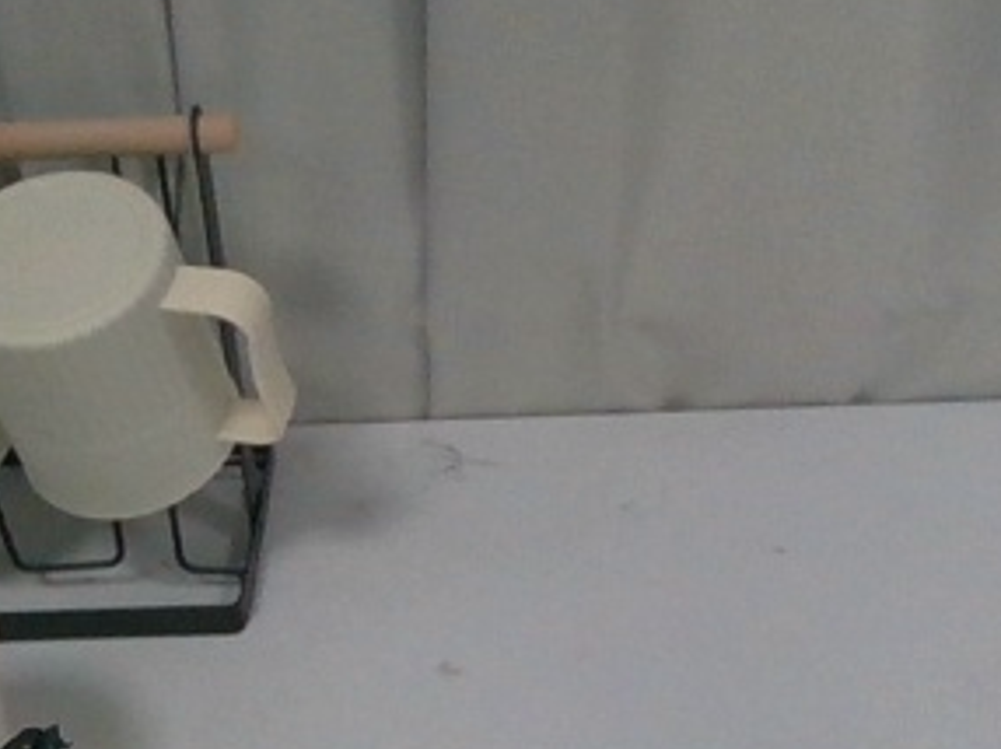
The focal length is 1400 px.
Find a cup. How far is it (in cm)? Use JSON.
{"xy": [82, 320], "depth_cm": 42.1}
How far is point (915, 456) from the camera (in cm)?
61.9
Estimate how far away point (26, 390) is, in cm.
43.3
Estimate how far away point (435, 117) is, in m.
0.537
